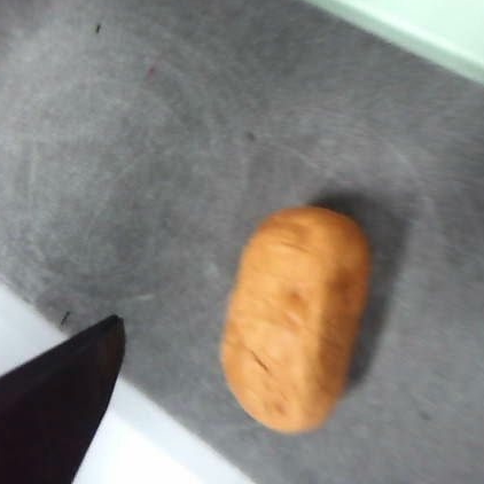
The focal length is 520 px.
**Question:** need width of the orange-brown potato
Measure in centimeters. Round it. Digits only.
**Answer:** 5

**Question:** Tell me the actual length of the orange-brown potato. Measure in centimeters. Round it. Digits only.
**Answer:** 9

